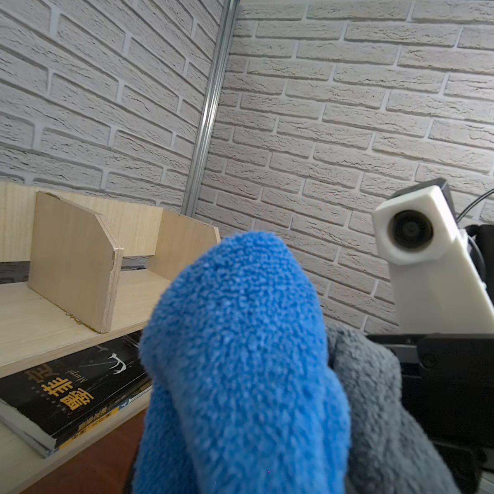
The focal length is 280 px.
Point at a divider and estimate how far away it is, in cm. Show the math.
Location: (76, 251)
Edges: (65, 311), (82, 206)
Size in the image = sqrt((82 - 65)^2 + (311 - 206)^2) = 106 px
True size ≈ 11.3 cm
Distance = focal length * true size / size in the image = 280 * 11.3 / 106 = 29.8 cm
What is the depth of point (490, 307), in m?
0.121
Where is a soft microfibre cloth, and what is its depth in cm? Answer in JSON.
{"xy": [247, 422], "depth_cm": 6.1}
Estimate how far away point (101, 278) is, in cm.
29.1
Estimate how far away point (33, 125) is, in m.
0.502
